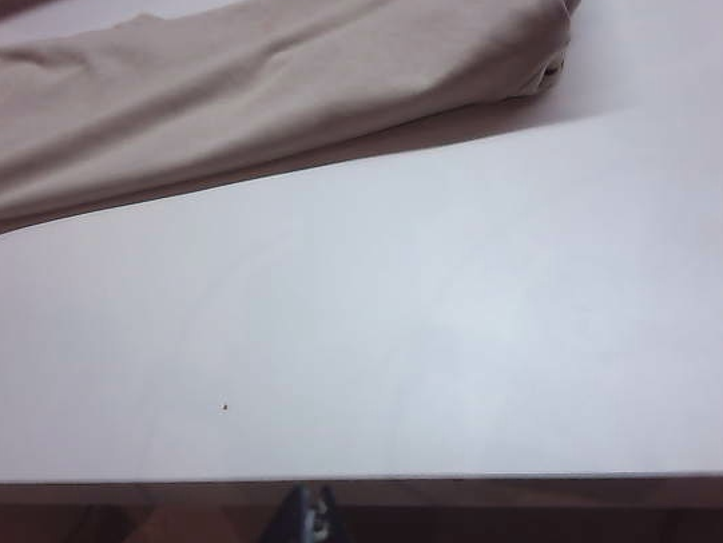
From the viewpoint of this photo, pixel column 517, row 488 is 193 mm away.
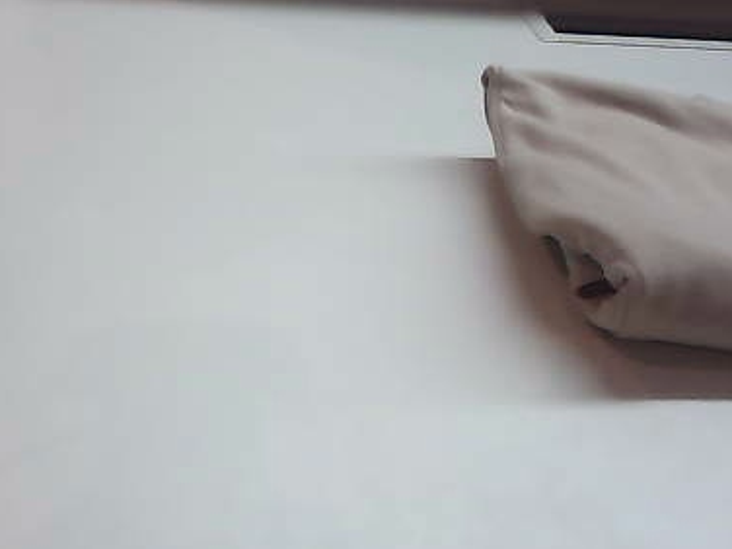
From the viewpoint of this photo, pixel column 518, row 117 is 438 mm away.
